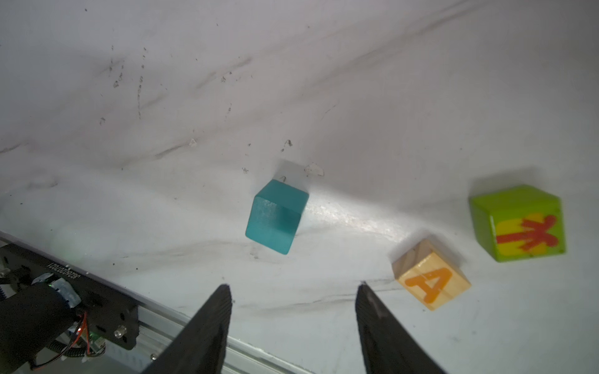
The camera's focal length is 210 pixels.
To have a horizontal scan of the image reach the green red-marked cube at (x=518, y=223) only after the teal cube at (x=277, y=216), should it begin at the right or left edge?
left

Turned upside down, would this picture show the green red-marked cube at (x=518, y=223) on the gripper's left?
yes

